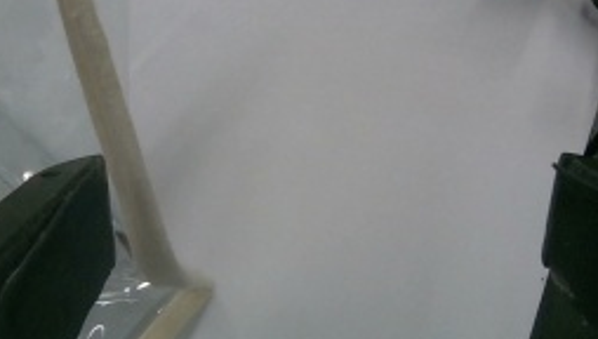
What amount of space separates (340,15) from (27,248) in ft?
0.903

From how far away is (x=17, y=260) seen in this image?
0.208 feet

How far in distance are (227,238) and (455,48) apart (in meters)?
0.209

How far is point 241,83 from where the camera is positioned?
0.861 ft

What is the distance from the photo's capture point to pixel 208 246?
0.712 feet

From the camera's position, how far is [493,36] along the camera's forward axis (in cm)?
35.8

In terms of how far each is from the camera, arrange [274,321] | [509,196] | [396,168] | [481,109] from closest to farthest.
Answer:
[274,321]
[396,168]
[509,196]
[481,109]

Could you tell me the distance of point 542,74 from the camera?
358 mm

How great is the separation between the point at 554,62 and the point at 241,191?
264mm

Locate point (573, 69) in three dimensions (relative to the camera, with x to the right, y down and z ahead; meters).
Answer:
(0.198, -0.073, 0.374)

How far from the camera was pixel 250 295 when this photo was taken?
21.4 cm

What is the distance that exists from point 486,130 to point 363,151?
0.090 meters

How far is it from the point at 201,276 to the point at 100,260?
0.127 m

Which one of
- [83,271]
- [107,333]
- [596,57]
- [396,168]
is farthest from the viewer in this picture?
[596,57]

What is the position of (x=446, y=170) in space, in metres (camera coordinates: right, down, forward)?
(0.081, 0.000, 0.285)

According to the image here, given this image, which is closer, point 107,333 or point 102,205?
point 102,205

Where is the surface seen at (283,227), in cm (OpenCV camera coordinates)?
(-0.7, 2.6, 23.4)

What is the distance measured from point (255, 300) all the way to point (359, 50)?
0.535 feet

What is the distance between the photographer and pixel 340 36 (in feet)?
0.997

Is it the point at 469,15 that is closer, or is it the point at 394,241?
the point at 394,241

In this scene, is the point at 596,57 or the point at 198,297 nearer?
the point at 198,297

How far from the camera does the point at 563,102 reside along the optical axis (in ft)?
1.155

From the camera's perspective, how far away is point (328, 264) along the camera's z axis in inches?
9.20
